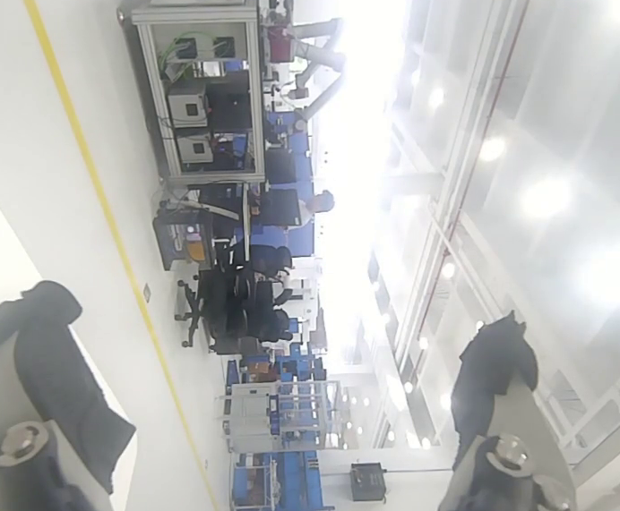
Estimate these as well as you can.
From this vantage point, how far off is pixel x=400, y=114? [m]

~7.23 m.

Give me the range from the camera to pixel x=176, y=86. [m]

~3.21 m.

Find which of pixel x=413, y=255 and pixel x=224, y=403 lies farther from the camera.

Pixel x=413, y=255.

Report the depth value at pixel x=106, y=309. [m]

~2.21 m.

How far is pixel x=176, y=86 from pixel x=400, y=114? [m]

~4.83 m.

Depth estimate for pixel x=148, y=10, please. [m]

~2.90 m.

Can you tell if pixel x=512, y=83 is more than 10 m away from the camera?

No.

